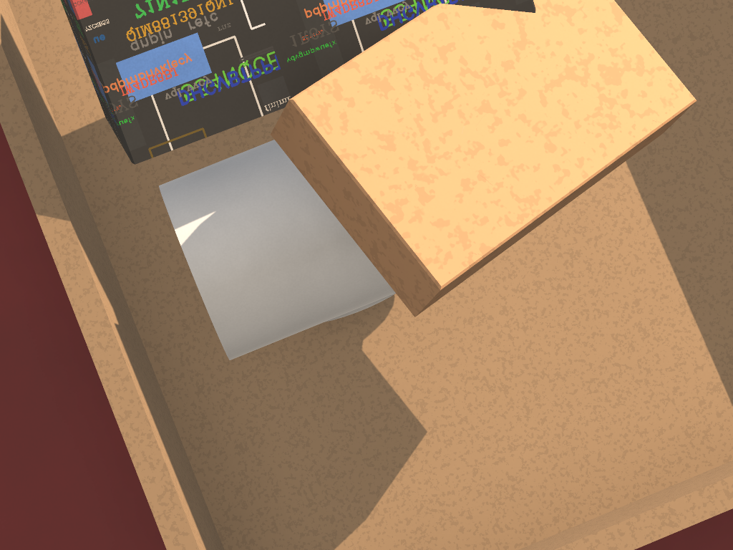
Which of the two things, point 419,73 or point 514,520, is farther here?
point 514,520

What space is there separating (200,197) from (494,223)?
11.4cm

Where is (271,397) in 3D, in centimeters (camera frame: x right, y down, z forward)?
(-3.9, 5.0, 75.1)

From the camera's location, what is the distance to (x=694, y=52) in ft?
2.536

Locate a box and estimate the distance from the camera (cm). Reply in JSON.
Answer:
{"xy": [475, 132], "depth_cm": 62.9}

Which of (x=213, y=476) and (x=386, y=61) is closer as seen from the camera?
(x=386, y=61)

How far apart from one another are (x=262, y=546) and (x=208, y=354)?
0.082 metres

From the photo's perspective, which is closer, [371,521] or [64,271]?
[64,271]

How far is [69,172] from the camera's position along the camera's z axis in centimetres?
73.2

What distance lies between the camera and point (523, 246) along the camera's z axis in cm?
76.0

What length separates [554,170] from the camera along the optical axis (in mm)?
633

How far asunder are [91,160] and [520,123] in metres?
0.213

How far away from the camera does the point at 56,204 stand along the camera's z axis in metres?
0.643

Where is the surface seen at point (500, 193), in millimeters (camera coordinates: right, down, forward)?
(46, -28, 624)

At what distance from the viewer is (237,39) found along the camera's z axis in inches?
24.76

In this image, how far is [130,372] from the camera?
2.095 ft

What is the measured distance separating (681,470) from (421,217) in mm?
201

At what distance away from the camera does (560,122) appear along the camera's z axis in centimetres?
64.0
